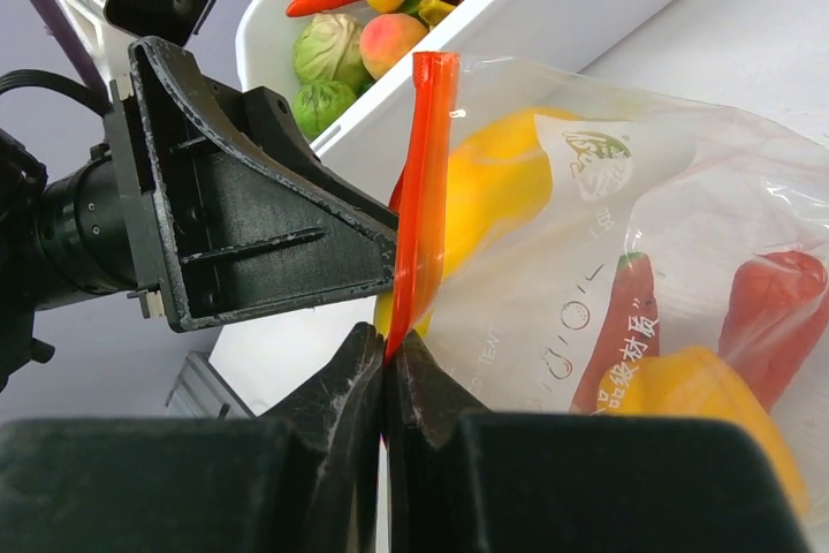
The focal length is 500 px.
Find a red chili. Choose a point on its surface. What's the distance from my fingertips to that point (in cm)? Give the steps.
Where the fingertips would meet: at (385, 335), depth: about 14.9 cm
Red chili: at (754, 328), depth: about 29.4 cm
Forward = object depth - fingertip depth = 29.4 - 14.9 = 14.5 cm
Right of the fingertips: about 21.8 cm
Down from the fingertips: about 1.4 cm
Straight-line distance = sqrt(forward^2 + right^2 + down^2) = sqrt(14.5^2 + 21.8^2 + 1.4^2) = 26.2 cm
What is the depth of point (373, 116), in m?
0.38
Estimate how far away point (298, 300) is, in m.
0.17
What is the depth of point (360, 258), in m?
0.17
